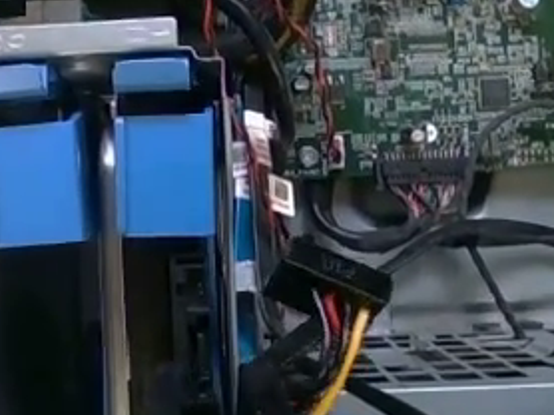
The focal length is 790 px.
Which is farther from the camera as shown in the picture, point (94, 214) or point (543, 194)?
point (543, 194)

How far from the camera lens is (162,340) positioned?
175 mm

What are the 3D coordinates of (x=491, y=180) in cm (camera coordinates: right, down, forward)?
(8.3, -1.1, 32.5)

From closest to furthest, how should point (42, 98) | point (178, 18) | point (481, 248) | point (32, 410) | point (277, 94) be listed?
point (42, 98), point (277, 94), point (32, 410), point (178, 18), point (481, 248)

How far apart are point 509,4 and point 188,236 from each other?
0.198 m

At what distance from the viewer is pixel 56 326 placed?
310 mm

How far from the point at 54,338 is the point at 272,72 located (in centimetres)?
14.6

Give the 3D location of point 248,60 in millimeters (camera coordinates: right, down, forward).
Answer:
(-9, -46, 248)

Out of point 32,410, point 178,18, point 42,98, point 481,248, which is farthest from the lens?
point 481,248

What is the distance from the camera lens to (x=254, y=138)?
0.848 feet

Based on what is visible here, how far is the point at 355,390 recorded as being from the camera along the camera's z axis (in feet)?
0.687

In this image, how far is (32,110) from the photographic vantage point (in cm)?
16.8

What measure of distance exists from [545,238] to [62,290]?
18.9 centimetres

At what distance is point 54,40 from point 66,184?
0.032 m

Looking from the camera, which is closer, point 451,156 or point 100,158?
point 100,158

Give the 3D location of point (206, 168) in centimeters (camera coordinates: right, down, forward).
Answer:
(-1.5, -0.8, 17.0)

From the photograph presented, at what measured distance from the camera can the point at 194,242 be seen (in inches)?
6.86

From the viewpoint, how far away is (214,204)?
0.172 meters

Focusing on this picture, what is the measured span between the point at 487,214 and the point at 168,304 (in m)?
0.186

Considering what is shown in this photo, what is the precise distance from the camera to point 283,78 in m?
0.237

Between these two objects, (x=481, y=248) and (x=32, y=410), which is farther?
(x=481, y=248)

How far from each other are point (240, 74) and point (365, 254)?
9.8 cm

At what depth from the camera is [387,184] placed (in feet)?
1.018
